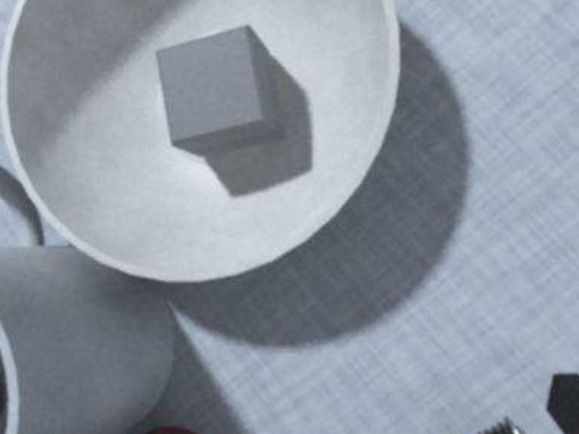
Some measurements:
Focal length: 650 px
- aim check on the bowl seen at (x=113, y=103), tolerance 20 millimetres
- No
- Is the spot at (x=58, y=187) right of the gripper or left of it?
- Left
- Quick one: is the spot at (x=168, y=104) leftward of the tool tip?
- Yes
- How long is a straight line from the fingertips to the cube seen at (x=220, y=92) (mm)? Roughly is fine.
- 144 millimetres
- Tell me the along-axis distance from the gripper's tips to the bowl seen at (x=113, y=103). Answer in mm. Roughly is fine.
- 187 millimetres
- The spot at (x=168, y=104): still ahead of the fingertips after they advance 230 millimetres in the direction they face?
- No
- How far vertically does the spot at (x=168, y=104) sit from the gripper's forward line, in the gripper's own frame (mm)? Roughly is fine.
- 17 millimetres up
